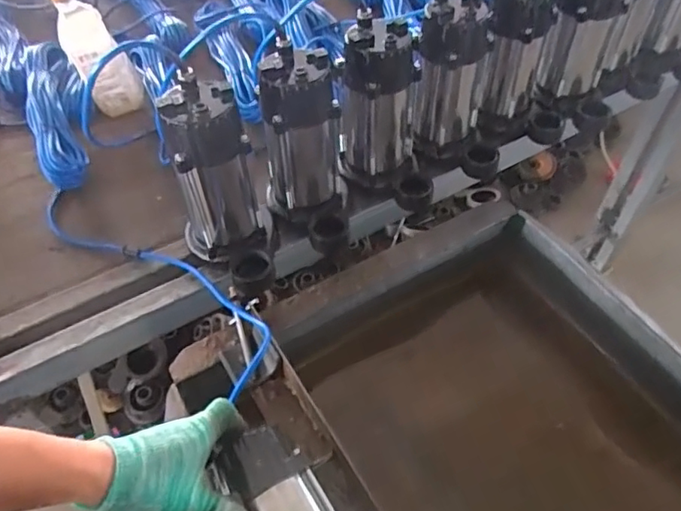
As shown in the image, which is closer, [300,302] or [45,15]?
[300,302]

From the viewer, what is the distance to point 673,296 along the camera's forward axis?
68.31 inches

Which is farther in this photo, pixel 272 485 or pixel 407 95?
pixel 407 95

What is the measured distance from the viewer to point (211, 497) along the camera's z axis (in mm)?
465

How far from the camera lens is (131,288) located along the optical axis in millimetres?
745

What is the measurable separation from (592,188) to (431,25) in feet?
4.333

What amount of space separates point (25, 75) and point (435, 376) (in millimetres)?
826

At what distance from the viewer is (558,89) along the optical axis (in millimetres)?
907

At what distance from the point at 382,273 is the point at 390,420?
21.5 centimetres

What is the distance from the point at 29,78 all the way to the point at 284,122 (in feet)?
1.773

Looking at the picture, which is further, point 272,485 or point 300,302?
point 300,302

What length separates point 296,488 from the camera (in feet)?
1.635

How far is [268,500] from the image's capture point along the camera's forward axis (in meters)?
0.491

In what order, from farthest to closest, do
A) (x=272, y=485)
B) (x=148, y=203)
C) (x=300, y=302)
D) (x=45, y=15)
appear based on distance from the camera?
(x=45, y=15) → (x=148, y=203) → (x=300, y=302) → (x=272, y=485)

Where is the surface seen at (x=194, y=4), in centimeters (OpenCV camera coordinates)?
(-30.4, -52.3, 116.3)

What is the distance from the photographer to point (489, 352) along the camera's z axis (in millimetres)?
799

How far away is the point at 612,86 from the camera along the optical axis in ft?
3.175

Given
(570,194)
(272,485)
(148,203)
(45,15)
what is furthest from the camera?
(570,194)

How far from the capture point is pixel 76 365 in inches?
27.21

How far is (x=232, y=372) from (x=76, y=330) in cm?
20.4

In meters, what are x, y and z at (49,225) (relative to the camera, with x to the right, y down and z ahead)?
(-0.413, -0.043, 0.795)

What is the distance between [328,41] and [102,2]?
18.00 inches

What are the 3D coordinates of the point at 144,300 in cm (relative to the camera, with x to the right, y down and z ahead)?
(-25.0, 5.8, 71.4)
